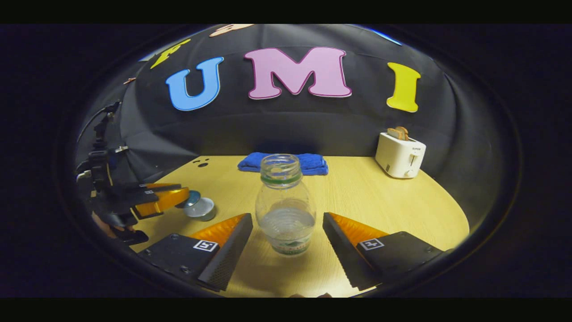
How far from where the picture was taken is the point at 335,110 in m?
0.431

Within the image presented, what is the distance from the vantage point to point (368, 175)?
0.424 m

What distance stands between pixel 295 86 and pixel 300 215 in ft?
1.505

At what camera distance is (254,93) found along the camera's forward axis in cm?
40.4

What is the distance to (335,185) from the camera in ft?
1.285

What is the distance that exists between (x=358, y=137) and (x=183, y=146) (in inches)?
35.55

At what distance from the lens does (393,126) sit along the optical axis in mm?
404

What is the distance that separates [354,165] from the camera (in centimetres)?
50.1

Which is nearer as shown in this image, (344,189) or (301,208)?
(301,208)

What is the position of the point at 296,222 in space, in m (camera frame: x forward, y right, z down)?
(0.129, 0.010, 0.058)

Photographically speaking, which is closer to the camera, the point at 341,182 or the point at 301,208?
the point at 301,208

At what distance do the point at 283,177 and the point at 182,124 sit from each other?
0.711m

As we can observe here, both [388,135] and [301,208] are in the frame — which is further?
[388,135]

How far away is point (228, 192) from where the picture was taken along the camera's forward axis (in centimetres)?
38.8

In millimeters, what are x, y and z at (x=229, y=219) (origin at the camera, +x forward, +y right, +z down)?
(127, -62, 58)

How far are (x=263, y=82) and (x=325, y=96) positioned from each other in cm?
22.6

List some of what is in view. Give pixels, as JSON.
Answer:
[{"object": "teacup", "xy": [203, 209]}, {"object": "uncapped water bottle", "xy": [286, 210]}]

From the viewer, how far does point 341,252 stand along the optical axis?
0.275 feet
